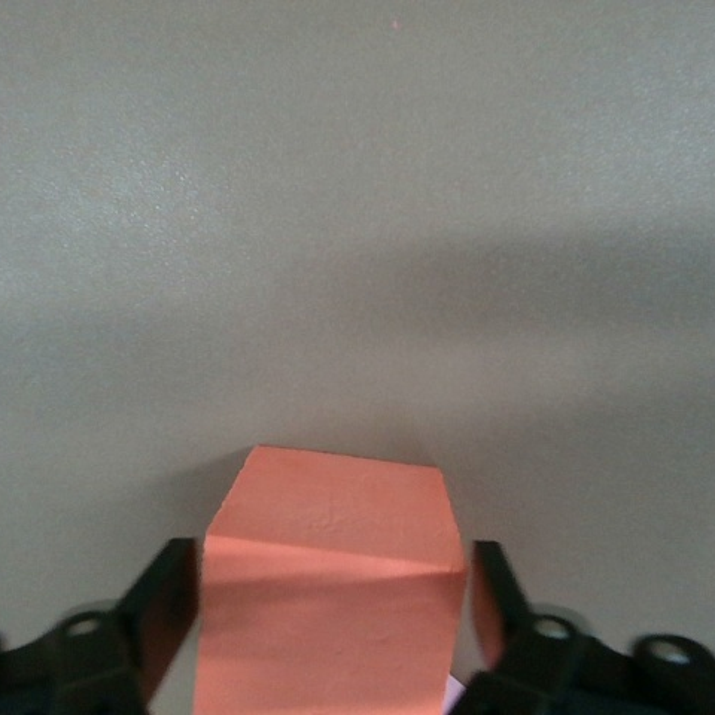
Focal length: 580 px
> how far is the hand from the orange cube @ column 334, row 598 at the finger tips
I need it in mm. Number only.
32
